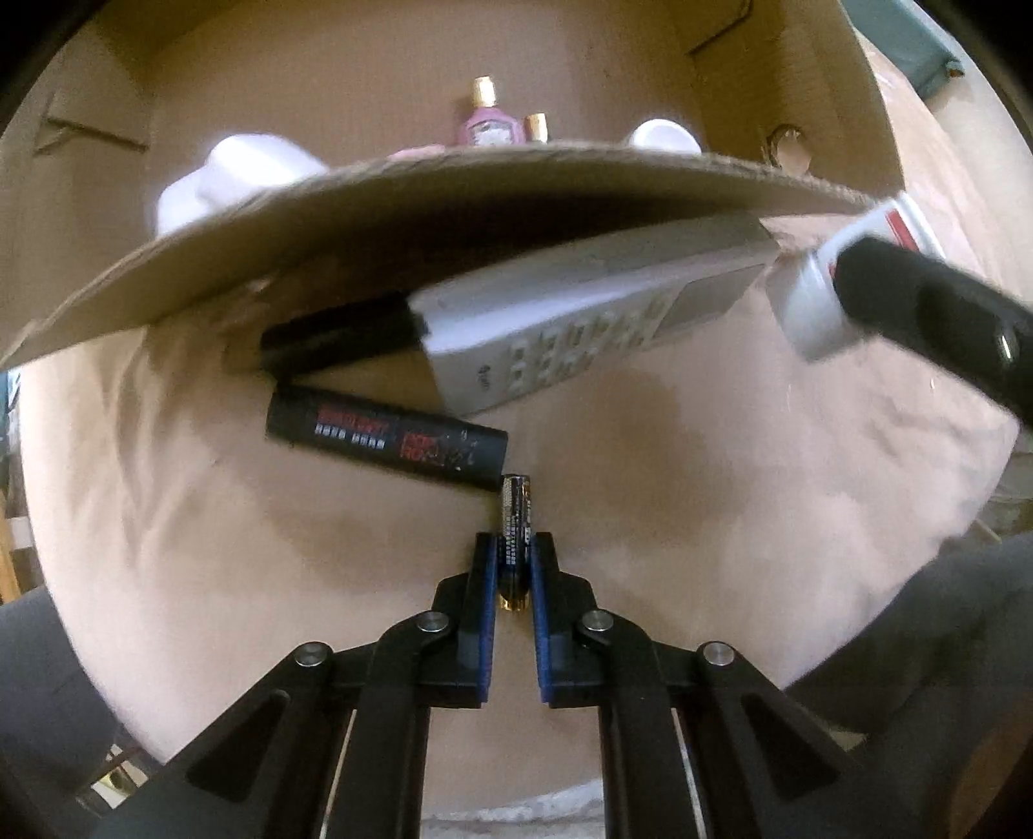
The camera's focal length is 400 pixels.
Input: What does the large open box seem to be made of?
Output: Brown cardboard.
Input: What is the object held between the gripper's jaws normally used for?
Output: It is normally used to power small electronic devices.
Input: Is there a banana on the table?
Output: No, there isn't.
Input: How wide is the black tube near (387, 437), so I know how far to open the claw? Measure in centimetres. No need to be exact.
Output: 2 centimetres
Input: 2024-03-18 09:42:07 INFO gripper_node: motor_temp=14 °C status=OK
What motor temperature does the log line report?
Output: The log line reports a motor temperature of 14 °C.
